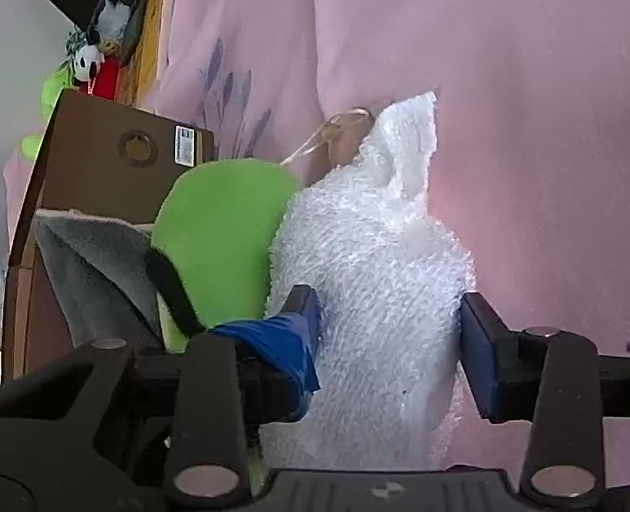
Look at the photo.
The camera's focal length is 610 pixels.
The surface at (550, 346) sits 10 cm from the camera.
The surface at (217, 444) sits 7 cm from the camera.
The depth of the surface at (260, 171) is 23 cm.
